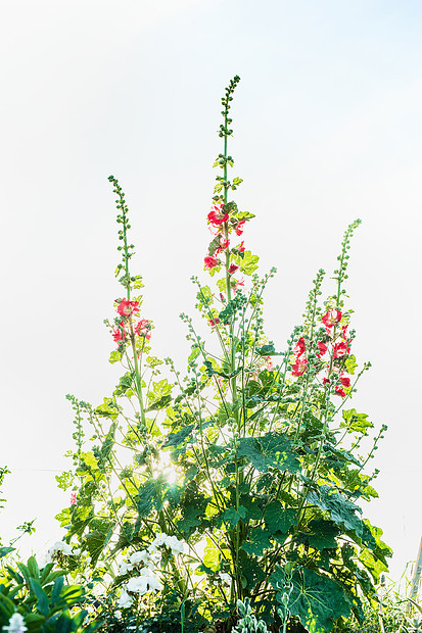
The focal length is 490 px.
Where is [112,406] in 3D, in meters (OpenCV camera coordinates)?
(-0.38, 0.35, 1.89)

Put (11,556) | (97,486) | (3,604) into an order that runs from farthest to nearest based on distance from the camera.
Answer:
(11,556) > (97,486) > (3,604)

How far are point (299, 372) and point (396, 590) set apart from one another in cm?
134

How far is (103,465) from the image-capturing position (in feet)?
5.46

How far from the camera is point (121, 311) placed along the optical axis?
2.09 metres

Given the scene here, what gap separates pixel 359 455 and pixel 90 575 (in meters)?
1.21

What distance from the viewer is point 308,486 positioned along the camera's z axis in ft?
4.99

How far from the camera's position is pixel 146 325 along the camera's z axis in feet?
6.95

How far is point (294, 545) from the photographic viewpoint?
1721 millimetres

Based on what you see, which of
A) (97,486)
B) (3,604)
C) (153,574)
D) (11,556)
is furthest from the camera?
(11,556)

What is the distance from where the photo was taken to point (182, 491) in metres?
1.67

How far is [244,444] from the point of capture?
1.48 m

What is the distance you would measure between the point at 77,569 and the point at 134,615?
16.4 inches

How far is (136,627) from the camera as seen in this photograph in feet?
4.54

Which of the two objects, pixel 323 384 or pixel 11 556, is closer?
pixel 323 384

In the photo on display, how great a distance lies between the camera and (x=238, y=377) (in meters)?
2.03

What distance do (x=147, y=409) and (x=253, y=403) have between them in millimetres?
489

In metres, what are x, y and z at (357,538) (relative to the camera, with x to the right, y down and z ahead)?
(0.50, 0.76, 1.67)

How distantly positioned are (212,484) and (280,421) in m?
0.60

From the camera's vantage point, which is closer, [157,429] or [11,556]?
[157,429]

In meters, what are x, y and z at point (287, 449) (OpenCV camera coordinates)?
(0.24, 0.41, 1.49)

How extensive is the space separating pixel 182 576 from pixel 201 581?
0.37 feet

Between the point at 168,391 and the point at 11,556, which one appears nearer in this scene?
the point at 168,391
